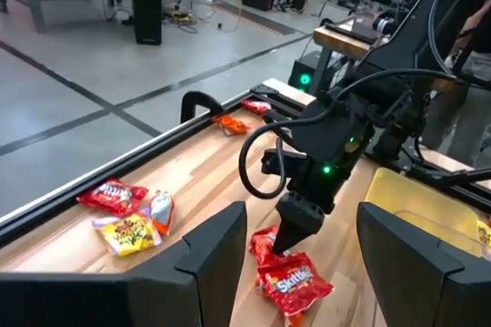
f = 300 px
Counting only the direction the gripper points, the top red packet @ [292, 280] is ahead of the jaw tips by 0.203 m.
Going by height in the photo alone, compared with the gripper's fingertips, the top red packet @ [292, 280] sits lower.
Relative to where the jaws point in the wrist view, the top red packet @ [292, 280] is 0.207 m down.
